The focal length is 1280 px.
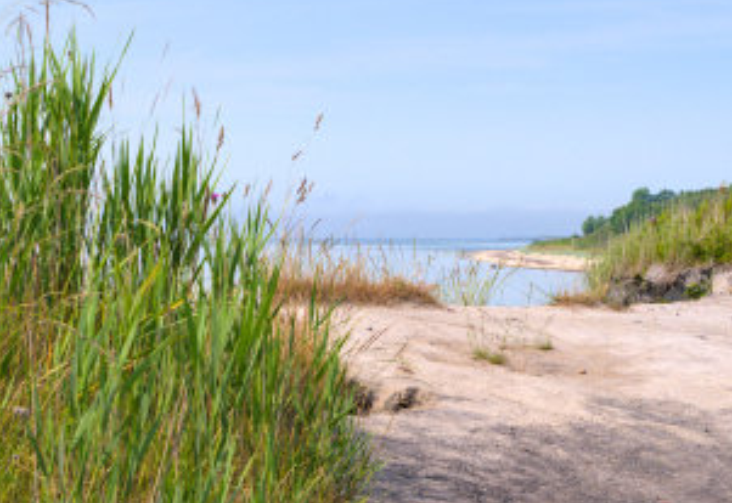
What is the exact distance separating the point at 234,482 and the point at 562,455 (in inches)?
105

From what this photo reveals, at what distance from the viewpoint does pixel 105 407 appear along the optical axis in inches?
137

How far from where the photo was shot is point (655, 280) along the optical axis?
15.4 meters

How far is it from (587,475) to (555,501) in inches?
19.0

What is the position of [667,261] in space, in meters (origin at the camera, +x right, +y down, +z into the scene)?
(3.72, 0.12, 15.84)

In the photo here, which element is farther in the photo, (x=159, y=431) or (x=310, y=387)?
(x=310, y=387)

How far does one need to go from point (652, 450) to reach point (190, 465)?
358 centimetres

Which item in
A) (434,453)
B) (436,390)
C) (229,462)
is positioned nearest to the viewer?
(229,462)

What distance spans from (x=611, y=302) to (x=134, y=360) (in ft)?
31.8

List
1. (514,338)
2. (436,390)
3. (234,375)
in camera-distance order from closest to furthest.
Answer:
(234,375) → (436,390) → (514,338)

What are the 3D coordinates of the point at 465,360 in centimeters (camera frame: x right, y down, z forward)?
(62, 69, 800)

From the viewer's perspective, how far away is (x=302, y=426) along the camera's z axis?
15.1ft

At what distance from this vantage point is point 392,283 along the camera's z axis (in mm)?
10467

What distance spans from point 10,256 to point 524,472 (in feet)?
8.52

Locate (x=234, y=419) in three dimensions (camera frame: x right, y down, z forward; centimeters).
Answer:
(-42, 54, 410)

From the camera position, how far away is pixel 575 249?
55.2 ft

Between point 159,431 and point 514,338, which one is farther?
point 514,338

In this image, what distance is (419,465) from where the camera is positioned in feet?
18.3

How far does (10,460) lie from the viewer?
11.4ft

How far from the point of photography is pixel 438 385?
705 cm

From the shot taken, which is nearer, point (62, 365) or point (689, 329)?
point (62, 365)

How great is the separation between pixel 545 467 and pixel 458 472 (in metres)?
0.58

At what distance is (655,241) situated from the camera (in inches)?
639
